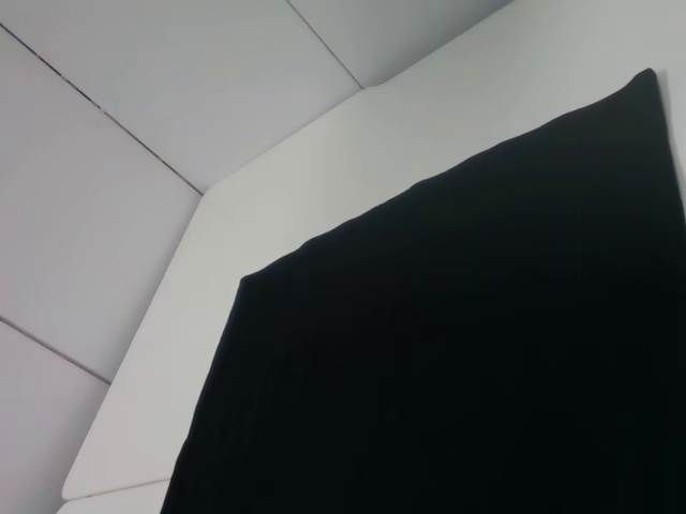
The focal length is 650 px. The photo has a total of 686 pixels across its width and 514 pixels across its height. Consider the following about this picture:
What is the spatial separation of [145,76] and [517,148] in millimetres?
684

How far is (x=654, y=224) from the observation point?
43.4 cm

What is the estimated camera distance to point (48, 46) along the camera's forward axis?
1016 millimetres

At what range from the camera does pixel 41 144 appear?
1014 mm

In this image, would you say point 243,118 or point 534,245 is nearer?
point 534,245

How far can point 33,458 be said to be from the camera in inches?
34.41

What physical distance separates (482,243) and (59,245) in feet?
2.35

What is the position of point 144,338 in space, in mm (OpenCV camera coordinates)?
(-309, 121, 979)

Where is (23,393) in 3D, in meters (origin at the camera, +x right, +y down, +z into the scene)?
(-0.443, 0.183, 0.888)

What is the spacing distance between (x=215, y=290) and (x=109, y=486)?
27.7 centimetres

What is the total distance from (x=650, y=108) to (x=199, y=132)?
2.577 feet

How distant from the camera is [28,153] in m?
0.99

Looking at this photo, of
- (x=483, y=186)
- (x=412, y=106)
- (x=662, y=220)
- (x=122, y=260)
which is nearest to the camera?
(x=662, y=220)

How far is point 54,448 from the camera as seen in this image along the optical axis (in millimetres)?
898

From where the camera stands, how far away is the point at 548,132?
1.872 ft

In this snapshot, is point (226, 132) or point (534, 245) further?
point (226, 132)

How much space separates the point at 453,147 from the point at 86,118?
68.2 cm

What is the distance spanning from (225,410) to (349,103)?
0.54 metres

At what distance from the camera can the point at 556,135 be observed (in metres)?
0.56

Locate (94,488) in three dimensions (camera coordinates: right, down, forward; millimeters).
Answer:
(-307, 277, 788)

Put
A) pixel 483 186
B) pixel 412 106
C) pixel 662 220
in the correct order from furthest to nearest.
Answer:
pixel 412 106
pixel 483 186
pixel 662 220

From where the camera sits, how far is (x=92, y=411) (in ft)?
3.13

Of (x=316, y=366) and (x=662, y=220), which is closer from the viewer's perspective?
(x=662, y=220)
